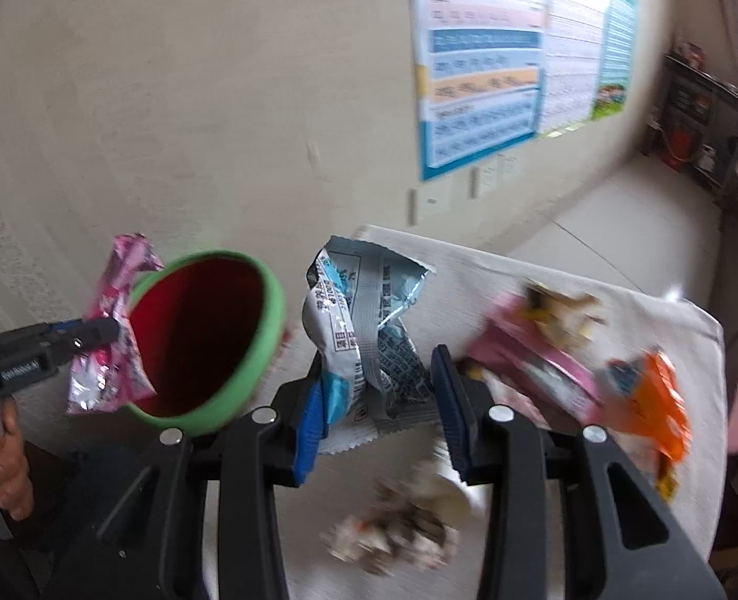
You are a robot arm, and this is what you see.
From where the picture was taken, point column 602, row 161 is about 103.5 centimetres away.
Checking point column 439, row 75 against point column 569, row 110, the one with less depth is point column 439, row 75.
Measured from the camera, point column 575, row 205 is 107.6 centimetres away.
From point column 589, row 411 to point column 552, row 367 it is 6.2 centimetres.
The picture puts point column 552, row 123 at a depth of 67.4 centimetres.
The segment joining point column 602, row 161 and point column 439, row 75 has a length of 112.4 centimetres.
